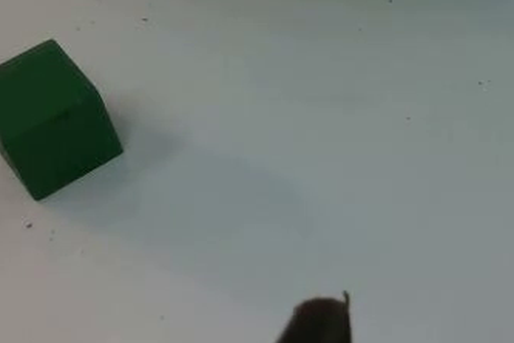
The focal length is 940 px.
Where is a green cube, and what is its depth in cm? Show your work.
Position in the image: (43, 115)
Endpoints: (11, 59), (80, 176)
Size in the image = √((80 - 11)² + (176 - 59)²) = 136 px
Actual size ≈ 6.7 cm
Distance from the camera = focal length · actual size / size in the image = 940 · 6.7 / 136 = 46.3 cm
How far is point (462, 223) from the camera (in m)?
0.457
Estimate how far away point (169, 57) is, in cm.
53.5
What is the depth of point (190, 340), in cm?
42.1
